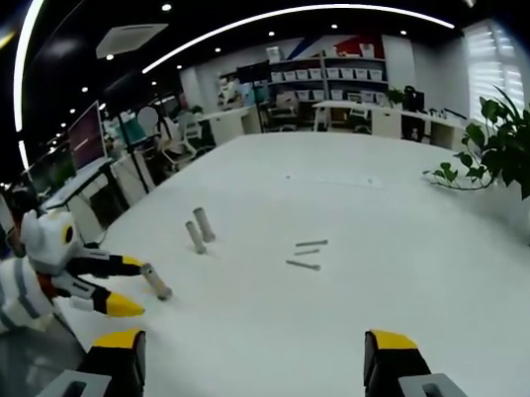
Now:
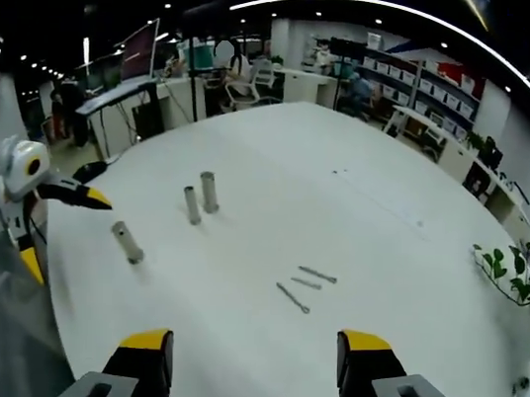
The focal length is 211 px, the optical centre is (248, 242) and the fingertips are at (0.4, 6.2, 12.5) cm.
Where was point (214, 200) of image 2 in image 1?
[209, 230]
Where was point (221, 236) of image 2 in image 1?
[227, 253]
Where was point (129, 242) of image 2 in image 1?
[157, 280]
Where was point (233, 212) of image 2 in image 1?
[227, 235]
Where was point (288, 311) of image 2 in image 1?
[302, 276]
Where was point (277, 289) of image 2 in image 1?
[287, 265]
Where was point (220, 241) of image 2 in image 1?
[228, 255]
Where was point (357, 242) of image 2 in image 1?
[329, 212]
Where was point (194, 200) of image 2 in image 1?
[196, 233]
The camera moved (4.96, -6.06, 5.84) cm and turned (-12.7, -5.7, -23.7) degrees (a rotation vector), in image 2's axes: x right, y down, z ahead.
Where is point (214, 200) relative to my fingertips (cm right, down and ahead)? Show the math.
Match in image 1: (209, 230)
Lens distortion: small
Corrected for the turn = (209, 230) rotated by (12.7, 5.7, 23.7) degrees = (247, 172)
Disparity in x = 247 − 214 = 33 px
Pixels from centre = 247 − 248 = -1 px
Depth = (focal length × move right − pixels from centre × move ahead) ÷ disparity = (211 × 4.96 − (-1) × 5.84) ÷ 33 = (1046.56 − (-5.84)) ÷ 33 = 1052.4 ÷ 33 = 31.9 cm
Right of the camera = (x − centre x) × depth ÷ focal length = (214 − 248) × 31.9 ÷ 211 = -5.1 cm
Down from the camera = (y − centre y) × depth ÷ focal length = (200 − 242) × 31.9 ÷ 211 = -6.3 cm
Offset = (right, down, depth) − fingertips = (-5.1, -6.3, 31.9) − (0.4, 6.2, 12.5) = (-5.5, -12.5, 19.4) cm
Would closing now pinch that exact spot? no
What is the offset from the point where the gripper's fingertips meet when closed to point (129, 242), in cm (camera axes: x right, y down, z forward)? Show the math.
Match in image 1: (157, 280)
Lens distortion: too large to triangulate
Depth ≈ 23.8 cm
Right of the camera ≈ -15.1 cm
Down from the camera ≈ 0.0 cm
Offset = (right, down, depth) − fingertips = (-15.1, 0.0, 23.8) − (0.4, 6.2, 12.5) = (-15.5, -6.2, 11.3) cm
Would closing now pinch that exact spot? no
